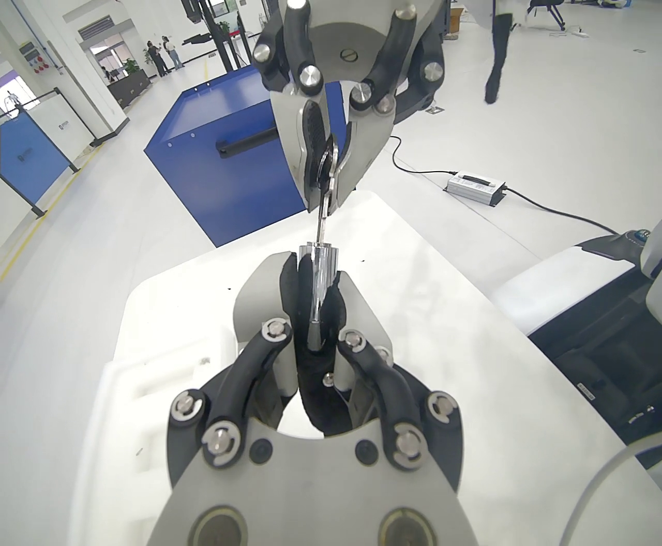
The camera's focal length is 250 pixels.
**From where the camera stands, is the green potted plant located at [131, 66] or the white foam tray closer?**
The white foam tray

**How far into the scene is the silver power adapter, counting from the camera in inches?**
About 49.4 inches

